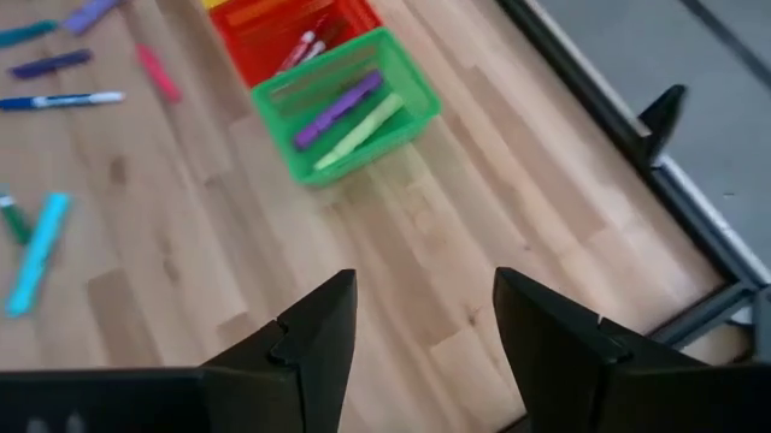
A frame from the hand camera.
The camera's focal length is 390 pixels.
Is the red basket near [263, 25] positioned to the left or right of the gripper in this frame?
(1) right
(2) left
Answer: 2
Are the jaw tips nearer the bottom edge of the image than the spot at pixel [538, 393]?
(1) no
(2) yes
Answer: 1
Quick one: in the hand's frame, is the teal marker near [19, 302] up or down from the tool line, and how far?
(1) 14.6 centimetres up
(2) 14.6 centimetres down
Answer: 2
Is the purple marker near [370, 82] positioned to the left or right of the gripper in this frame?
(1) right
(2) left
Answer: 2
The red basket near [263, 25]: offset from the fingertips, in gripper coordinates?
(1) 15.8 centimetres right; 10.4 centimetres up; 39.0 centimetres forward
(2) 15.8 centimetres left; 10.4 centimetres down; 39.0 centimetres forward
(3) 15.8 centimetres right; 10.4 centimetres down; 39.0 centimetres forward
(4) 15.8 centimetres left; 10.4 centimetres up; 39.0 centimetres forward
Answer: 4
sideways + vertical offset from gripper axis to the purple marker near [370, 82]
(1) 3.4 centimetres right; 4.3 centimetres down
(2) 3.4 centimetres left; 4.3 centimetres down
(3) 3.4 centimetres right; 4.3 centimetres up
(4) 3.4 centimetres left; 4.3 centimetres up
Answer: 4
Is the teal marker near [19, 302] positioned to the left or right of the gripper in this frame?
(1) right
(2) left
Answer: 2
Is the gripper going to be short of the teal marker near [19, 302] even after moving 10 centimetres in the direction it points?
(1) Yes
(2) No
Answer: 1
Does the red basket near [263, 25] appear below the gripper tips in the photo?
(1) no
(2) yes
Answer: 1
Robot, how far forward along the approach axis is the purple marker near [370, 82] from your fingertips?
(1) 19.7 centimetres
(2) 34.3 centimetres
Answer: 2
